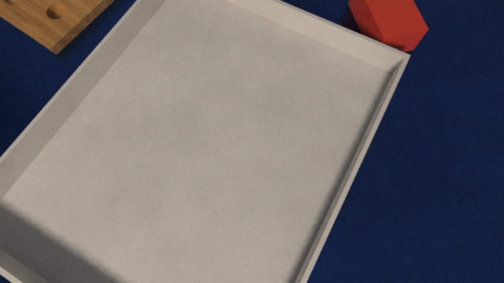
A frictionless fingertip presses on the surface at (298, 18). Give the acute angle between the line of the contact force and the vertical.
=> about 90°
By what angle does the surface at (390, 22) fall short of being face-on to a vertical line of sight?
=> about 0°
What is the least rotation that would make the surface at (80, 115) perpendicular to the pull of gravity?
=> about 0°
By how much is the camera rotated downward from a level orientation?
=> about 69°
